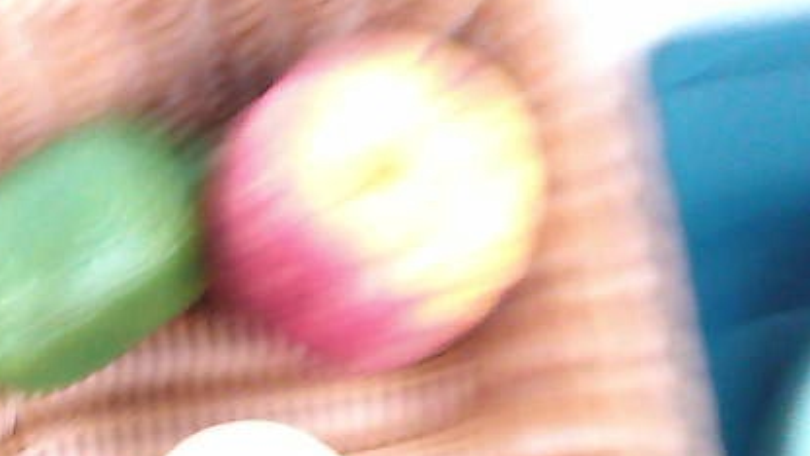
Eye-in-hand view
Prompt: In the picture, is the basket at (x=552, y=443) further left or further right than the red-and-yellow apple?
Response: right

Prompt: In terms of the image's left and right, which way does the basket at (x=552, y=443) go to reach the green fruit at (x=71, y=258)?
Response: left

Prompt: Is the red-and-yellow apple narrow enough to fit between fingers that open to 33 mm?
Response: no

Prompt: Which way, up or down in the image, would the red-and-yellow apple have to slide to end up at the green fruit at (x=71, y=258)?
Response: down

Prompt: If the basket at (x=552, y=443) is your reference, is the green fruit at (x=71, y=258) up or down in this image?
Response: up

